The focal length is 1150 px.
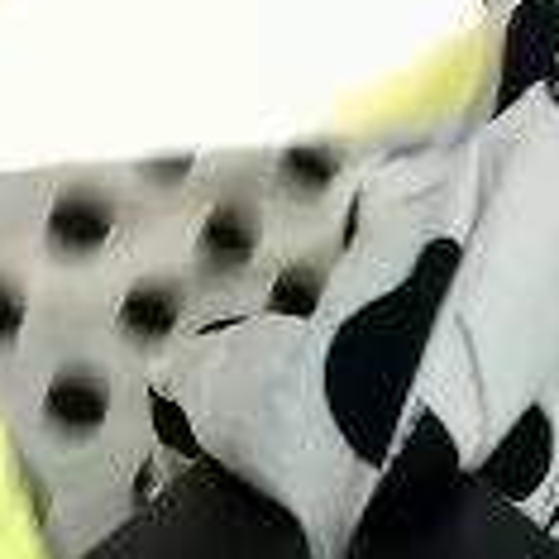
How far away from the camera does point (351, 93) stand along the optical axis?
1.647 feet

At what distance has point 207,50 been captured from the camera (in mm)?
492

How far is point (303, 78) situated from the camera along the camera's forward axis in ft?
1.636

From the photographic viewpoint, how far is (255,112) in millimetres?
491

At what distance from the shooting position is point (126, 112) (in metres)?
0.479
